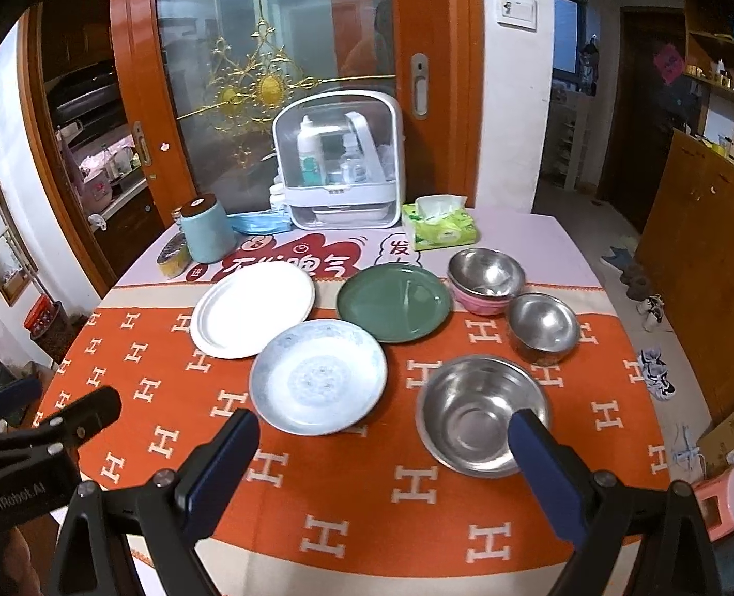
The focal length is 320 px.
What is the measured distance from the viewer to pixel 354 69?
59.9cm

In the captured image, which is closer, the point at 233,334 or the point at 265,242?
the point at 233,334

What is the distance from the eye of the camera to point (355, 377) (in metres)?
0.406

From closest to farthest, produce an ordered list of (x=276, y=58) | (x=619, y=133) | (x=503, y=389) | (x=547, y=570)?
(x=547, y=570) < (x=503, y=389) < (x=276, y=58) < (x=619, y=133)

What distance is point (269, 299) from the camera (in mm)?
550

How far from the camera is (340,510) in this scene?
0.935 feet

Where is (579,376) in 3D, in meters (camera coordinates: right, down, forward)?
(0.306, 0.108, 0.371)

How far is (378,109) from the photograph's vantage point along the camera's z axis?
1.781 feet

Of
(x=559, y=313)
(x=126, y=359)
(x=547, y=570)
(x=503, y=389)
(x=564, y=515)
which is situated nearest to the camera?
(x=564, y=515)

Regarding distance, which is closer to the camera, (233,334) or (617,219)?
(233,334)

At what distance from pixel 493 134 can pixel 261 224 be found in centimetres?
58.3

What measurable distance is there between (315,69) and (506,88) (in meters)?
0.437

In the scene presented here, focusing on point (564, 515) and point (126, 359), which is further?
point (126, 359)

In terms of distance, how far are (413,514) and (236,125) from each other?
35.89 inches

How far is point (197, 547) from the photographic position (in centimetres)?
24.4

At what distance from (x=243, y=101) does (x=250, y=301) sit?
53.7cm

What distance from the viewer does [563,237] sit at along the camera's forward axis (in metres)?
0.636

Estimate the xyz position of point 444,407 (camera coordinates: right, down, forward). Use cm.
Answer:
(9.1, 12.9, 35.0)

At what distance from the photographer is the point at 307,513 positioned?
0.931 feet

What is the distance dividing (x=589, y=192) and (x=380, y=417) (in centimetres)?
340.3

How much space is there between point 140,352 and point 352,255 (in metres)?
0.462

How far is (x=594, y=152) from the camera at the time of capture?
7.547ft

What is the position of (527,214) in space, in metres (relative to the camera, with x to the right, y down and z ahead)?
(0.407, -0.223, 0.719)
